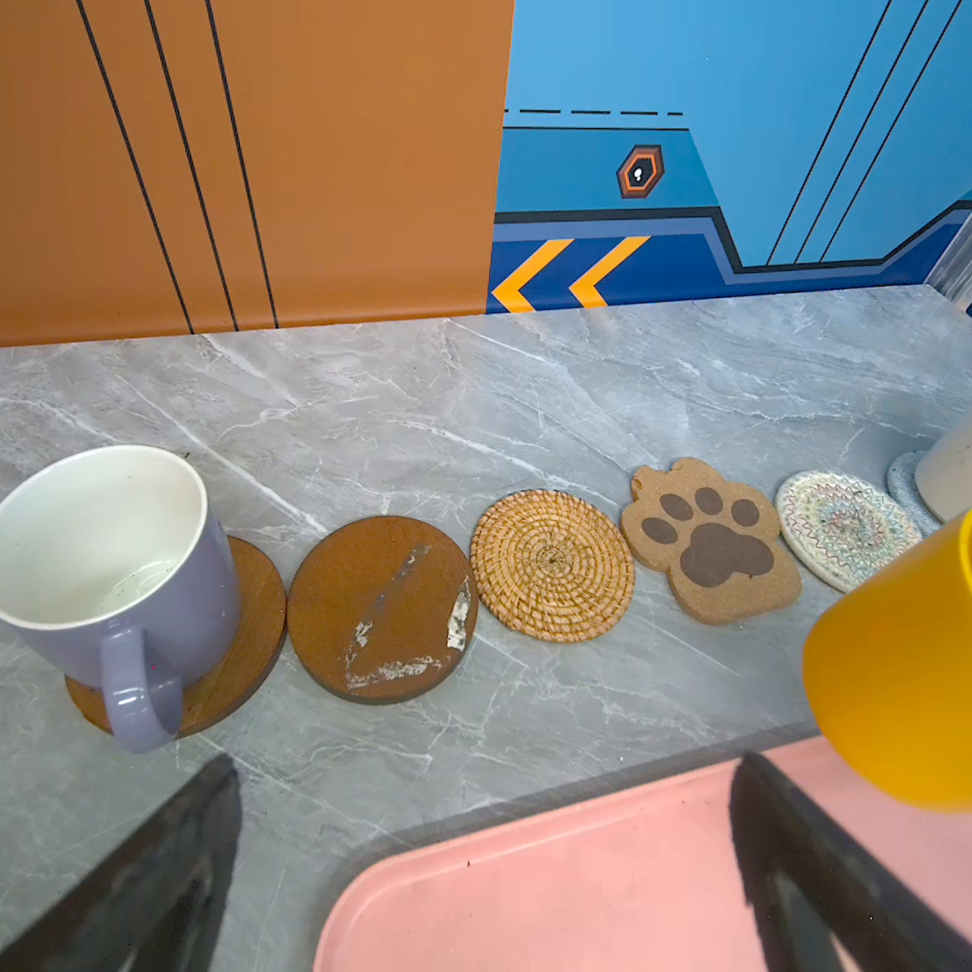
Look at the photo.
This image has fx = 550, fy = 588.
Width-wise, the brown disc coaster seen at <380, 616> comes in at 10.4 cm.
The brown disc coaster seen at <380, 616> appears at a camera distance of 30.8 cm.
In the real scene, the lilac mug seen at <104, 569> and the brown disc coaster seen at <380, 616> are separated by 14.3 cm, point to point.
